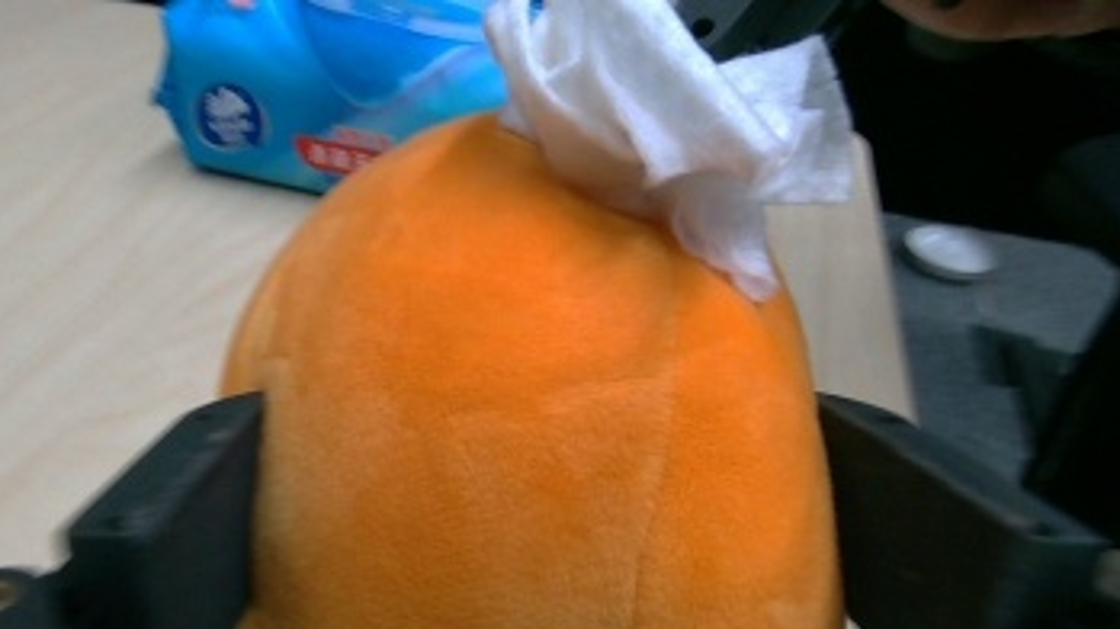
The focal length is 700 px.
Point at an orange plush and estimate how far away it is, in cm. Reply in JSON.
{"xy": [550, 576], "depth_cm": 6.8}
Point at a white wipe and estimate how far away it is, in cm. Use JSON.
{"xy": [691, 136], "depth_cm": 7.2}
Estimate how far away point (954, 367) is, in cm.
122.0
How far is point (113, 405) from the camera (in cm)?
22.2
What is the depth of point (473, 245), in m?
0.078
